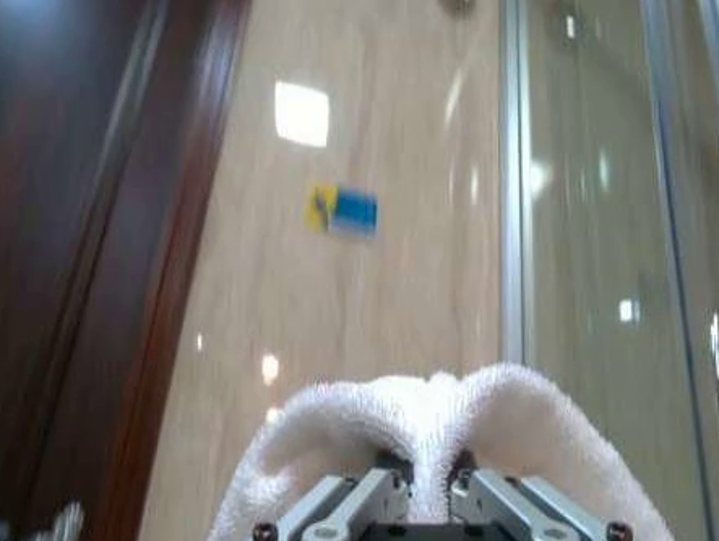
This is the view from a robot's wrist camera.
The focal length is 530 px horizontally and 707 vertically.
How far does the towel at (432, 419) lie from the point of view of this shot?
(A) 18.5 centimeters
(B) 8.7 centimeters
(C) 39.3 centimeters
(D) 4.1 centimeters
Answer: (A)
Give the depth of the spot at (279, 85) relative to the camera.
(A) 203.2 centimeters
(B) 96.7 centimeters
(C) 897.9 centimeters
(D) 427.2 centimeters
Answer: (B)
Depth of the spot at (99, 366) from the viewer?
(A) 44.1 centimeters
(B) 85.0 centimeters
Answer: (B)
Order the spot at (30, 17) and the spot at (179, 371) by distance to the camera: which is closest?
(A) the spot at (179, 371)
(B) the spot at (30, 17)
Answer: (A)
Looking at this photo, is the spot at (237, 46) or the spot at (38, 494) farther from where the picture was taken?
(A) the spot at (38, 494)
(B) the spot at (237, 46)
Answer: (B)
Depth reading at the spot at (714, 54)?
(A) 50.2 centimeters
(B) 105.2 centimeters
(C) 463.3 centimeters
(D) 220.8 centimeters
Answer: (A)
